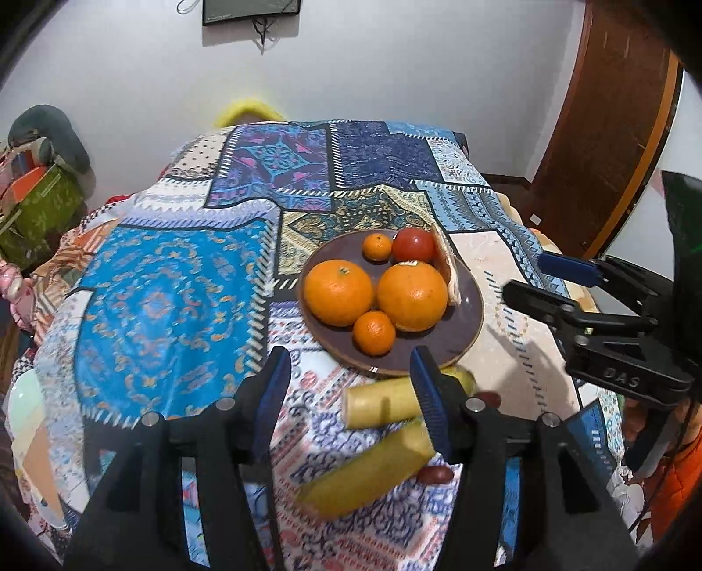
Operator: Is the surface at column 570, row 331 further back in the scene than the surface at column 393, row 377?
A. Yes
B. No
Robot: B
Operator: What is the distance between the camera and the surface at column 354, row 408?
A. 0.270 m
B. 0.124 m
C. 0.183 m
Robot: C
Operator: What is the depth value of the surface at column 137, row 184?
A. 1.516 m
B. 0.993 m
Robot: B
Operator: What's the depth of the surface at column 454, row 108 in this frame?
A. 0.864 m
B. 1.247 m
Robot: B
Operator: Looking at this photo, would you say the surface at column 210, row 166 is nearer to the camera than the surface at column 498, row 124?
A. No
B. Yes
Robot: B
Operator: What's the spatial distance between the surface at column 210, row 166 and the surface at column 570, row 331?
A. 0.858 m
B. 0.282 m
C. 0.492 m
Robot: C
